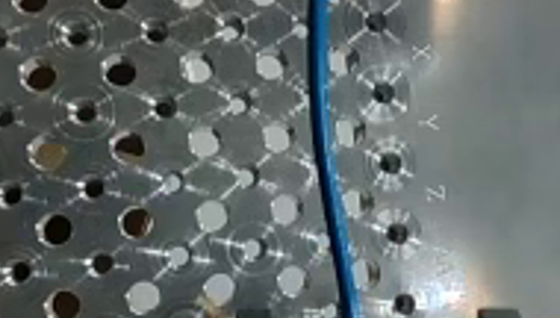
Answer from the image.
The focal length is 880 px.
Distance of the point at <269, 228> from camera < 20 inches?
=> Yes.
Distance of the point at <293, 133> from the lens? Use a full sentence.
=> Measured from the camera, the point at <293, 133> is 9.6 inches away.
What depth would a depth sensor at the camera report for the point at <275, 10>? Use a full sentence.
=> In camera coordinates, the point at <275, 10> has a depth of 9.8 inches.
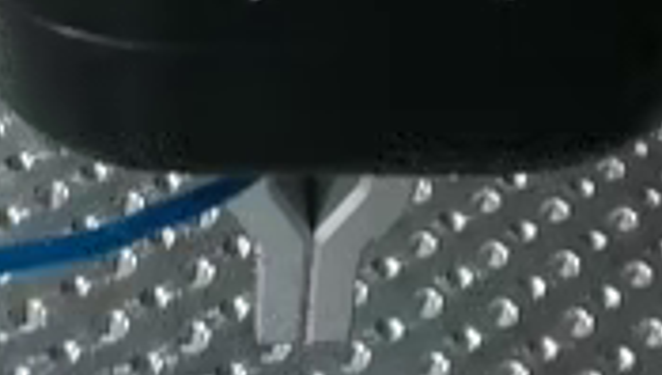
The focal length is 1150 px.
Distance of the point at <448, 308> from camera < 9 inches?
=> No.
Distance of the point at <523, 339> from the lens? Use a full sentence.
=> Measured from the camera, the point at <523, 339> is 11.8 inches away.
What depth would a depth sensor at the camera report for the point at <444, 259>? Use a full sentence.
=> In camera coordinates, the point at <444, 259> has a depth of 12.3 inches.
